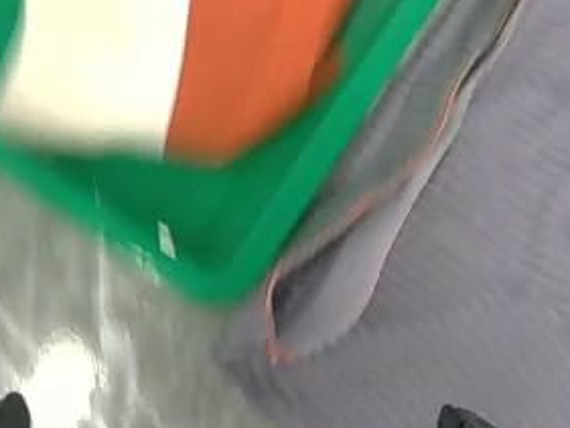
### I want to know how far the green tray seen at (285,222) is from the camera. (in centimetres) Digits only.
28.2

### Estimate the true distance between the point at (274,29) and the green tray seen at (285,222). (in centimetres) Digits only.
9.0

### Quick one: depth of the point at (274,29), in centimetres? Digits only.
33.0

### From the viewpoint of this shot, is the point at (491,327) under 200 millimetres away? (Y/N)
N

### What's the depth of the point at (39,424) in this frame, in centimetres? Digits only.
31.3

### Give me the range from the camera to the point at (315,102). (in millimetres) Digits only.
333

